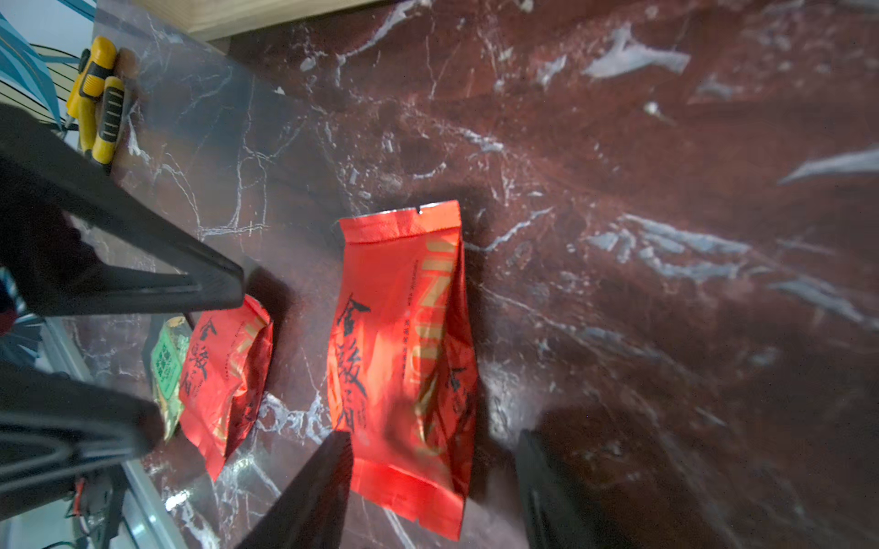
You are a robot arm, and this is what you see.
- If the camera pans right, will the green tea bag at (x=165, y=361) drift toward the middle of the frame?
= no
- If you cut the picture in two and binned the half with the part of the green tea bag at (x=165, y=361), which half, left or right, did you bin?
= left
